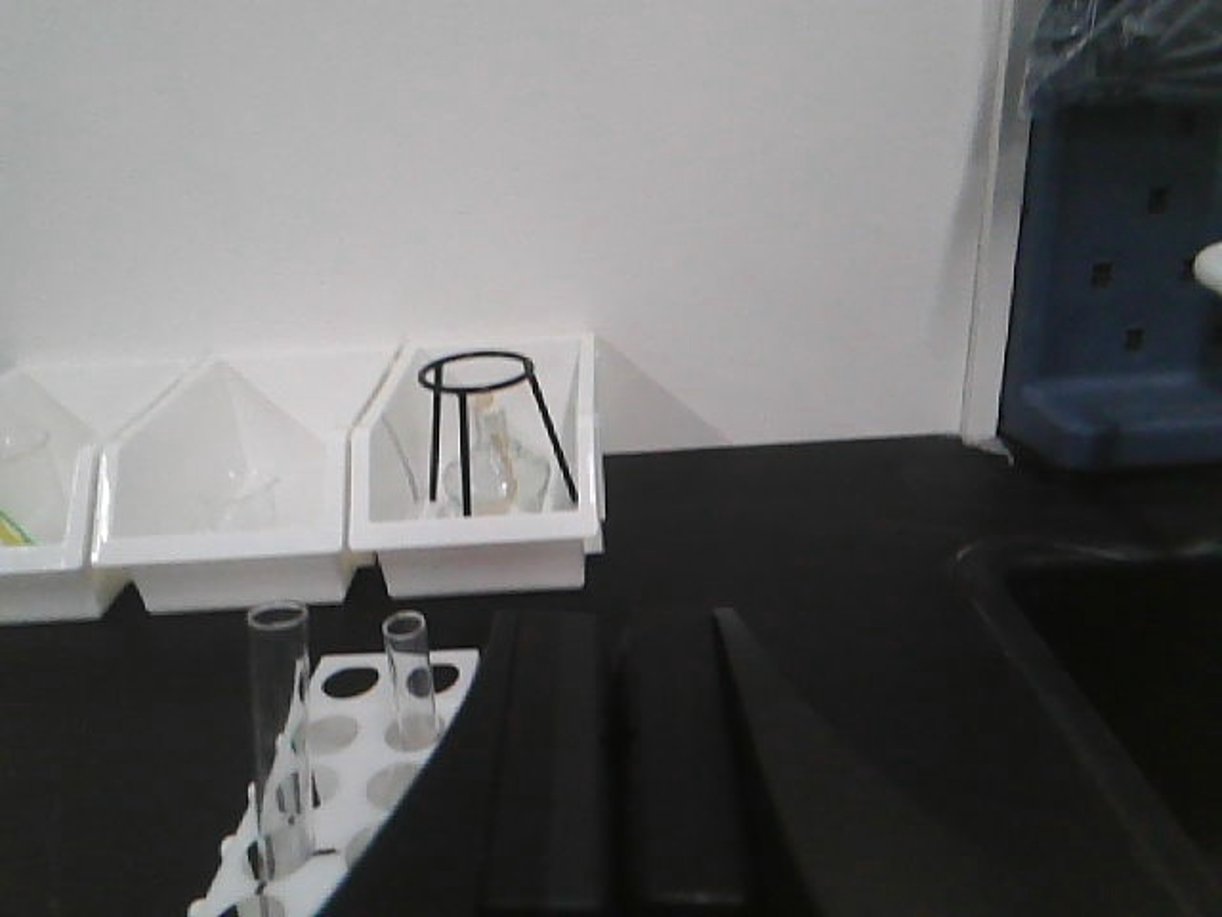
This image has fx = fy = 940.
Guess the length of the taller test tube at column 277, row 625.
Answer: About 3.6 inches
